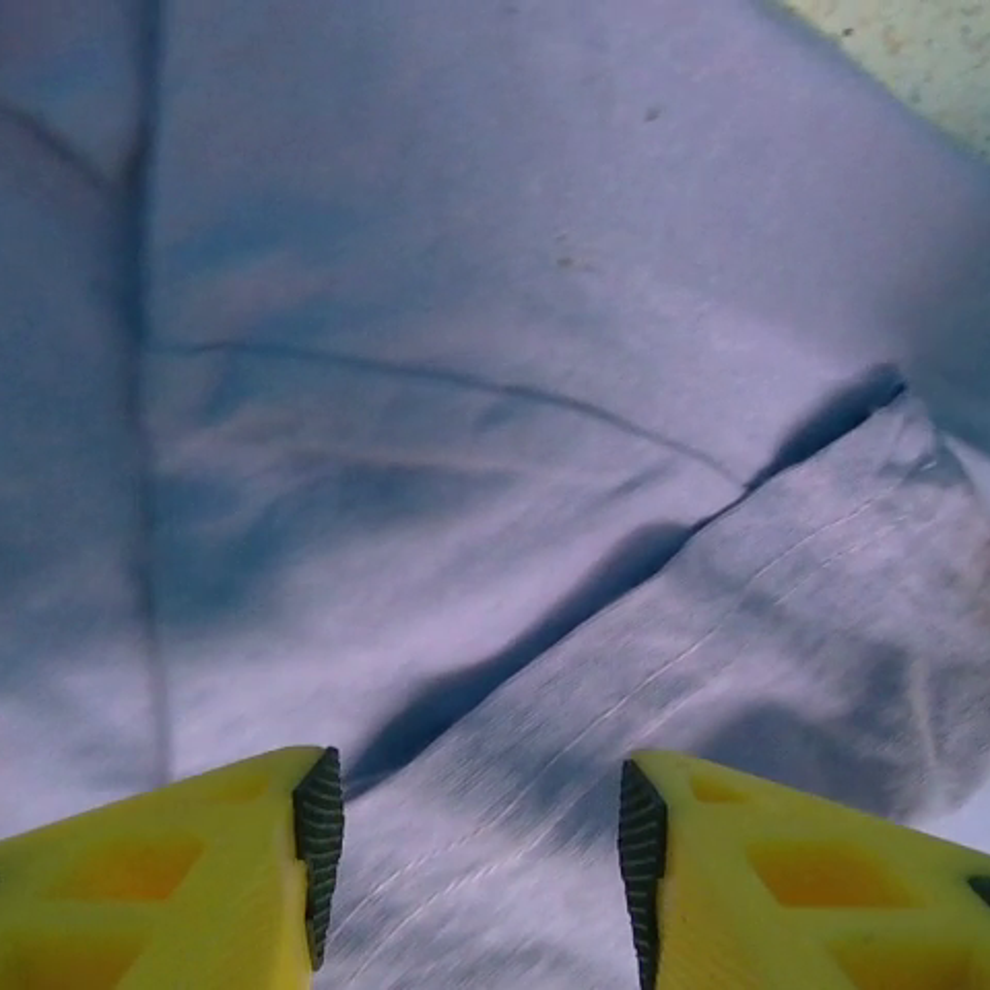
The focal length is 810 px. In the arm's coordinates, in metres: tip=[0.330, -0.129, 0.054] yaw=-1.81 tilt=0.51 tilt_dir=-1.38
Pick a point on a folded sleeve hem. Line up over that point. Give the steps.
Folded sleeve hem: pixel (714, 621)
Spot straight below the gripper: (363, 649)
Error right in the image ≈ 0.060 m
Error up in the image ≈ -0.001 m
Image right, in the arm's axes = (cos(yaw), sin(yaw)) = (cos(-1.81), sin(-1.81)) = (-0.237, -0.972)
Image up, in the arm's axes = (-sin(yaw), cos(yaw)) = (0.972, -0.237)
Move = error right × image right + error up × image up = 0.060 × (-0.237, -0.972) + (-0.001) × (0.972, -0.237) = (-0.015, -0.058) m
Goal = tip + move = (0.330, -0.129) + (-0.015, -0.058) = (0.315, -0.187) m
Distance to move = √((-0.015)² + (-0.058)²) = 0.060 m
Lined up to begin with (within 0.02 m)? 0.060 ≥ 0.02, so no
